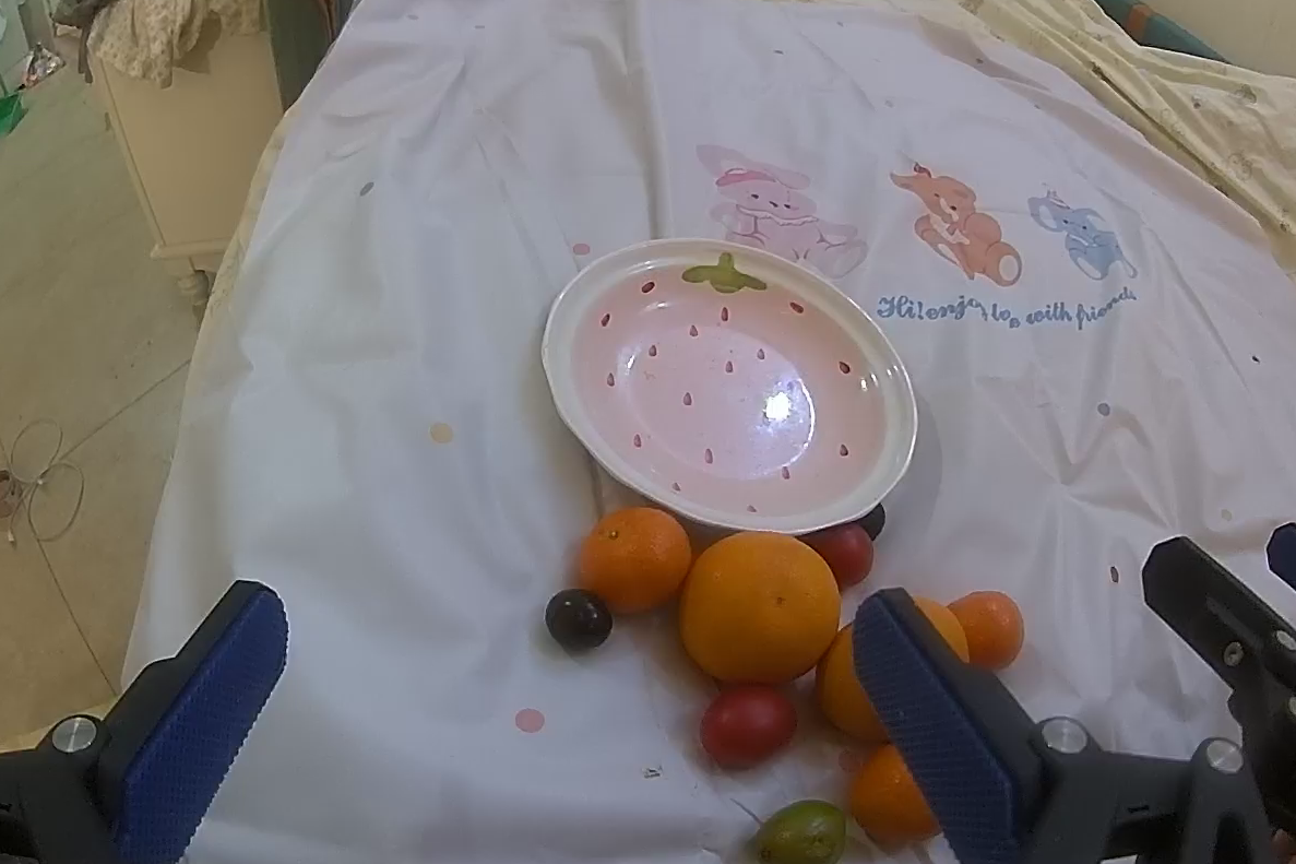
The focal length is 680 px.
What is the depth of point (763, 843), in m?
0.18
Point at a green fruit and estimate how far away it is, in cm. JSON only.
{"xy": [799, 837], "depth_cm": 17.7}
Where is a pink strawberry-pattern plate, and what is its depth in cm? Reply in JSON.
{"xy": [887, 452], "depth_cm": 31.1}
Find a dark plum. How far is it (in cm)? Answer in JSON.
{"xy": [578, 622], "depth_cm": 24.0}
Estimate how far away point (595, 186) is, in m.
0.44
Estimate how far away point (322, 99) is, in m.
0.45
